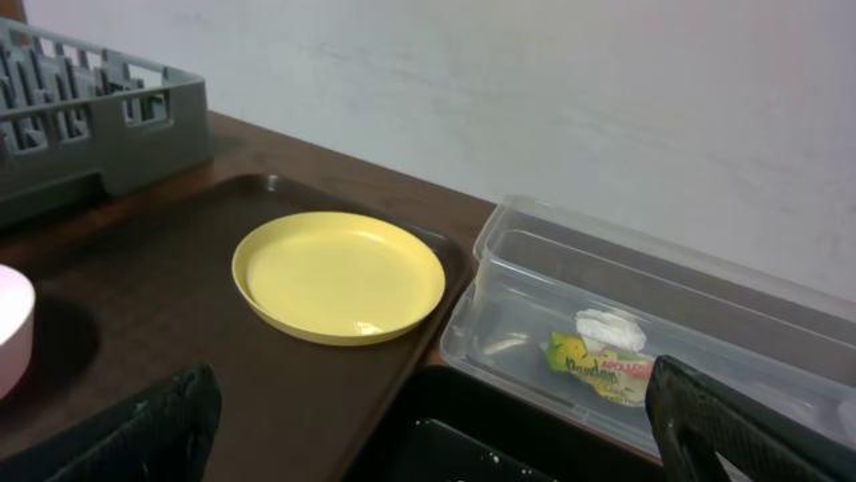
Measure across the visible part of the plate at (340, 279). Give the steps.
Actual span ≈ 18.3 cm
Edges: (234, 278), (444, 278)
Span in pixels = 444 − 234 = 210 px
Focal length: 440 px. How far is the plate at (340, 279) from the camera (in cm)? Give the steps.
Depth = focal length × actual span ÷ span in pixels = 440 × 18.3 ÷ 210 = 38.3 cm
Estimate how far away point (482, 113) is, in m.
0.57
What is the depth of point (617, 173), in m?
0.55
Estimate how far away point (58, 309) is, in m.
0.31
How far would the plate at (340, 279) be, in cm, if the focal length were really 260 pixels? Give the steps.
Depth = focal length × actual span ÷ span in pixels = 260 × 18.3 ÷ 210 = 22.7 cm
